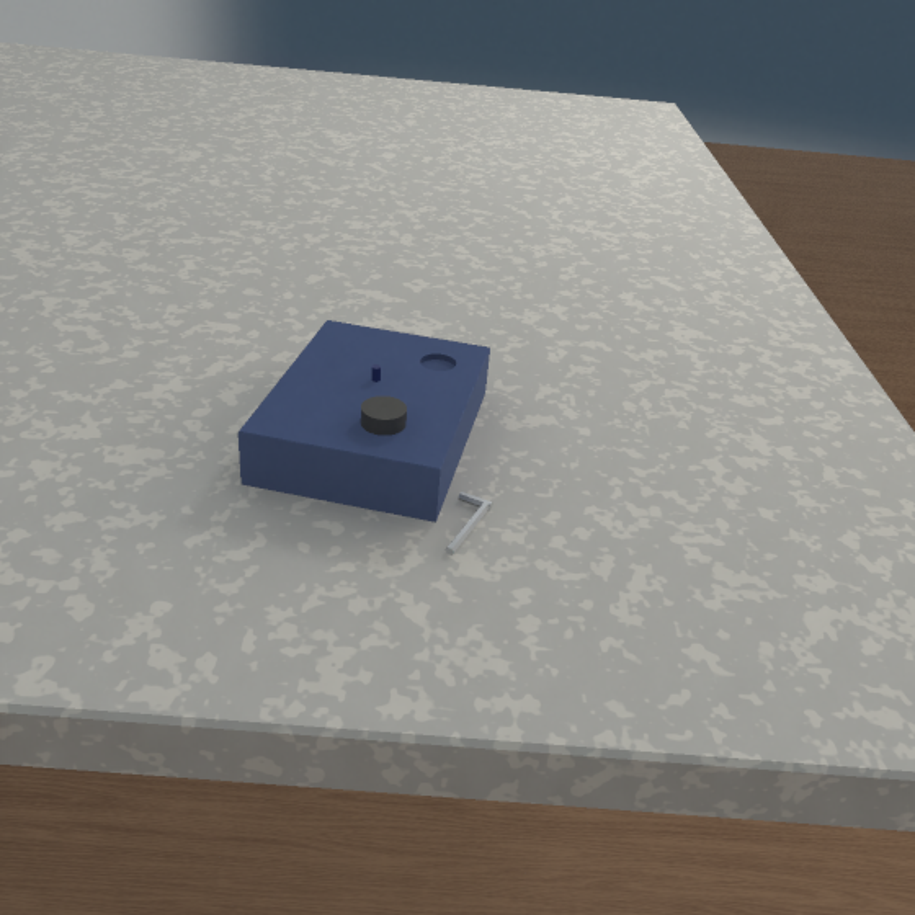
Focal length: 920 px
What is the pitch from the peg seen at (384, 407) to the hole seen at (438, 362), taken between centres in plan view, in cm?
about 6cm
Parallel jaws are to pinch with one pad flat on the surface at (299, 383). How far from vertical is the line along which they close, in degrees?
about 0°
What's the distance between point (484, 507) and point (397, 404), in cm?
about 6cm
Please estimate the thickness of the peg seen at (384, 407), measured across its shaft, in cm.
about 2cm
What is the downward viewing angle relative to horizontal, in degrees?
about 34°
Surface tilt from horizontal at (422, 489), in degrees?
about 90°
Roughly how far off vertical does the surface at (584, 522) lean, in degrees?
about 90°
